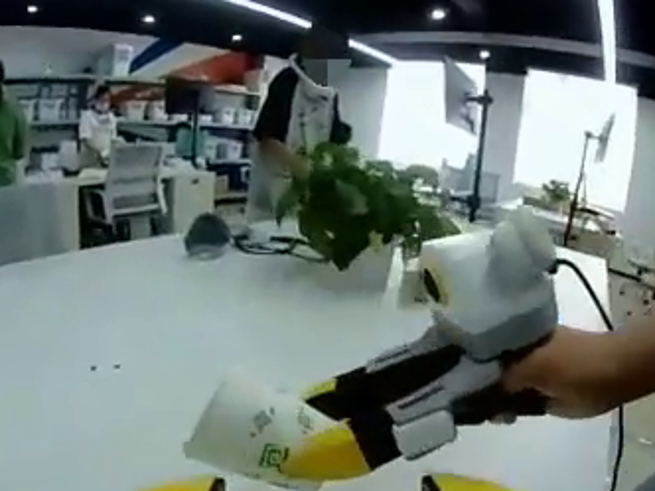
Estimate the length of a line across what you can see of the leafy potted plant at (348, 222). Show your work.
Real size ~ 24.6 cm
Edges: (319, 252), (399, 172)
Size in pixels = sqrt((399 - 319)**2 + (252 - 172)**2) = 113 px
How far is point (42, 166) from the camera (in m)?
3.863
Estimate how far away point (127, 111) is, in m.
4.690
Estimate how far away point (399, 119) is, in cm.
577.5
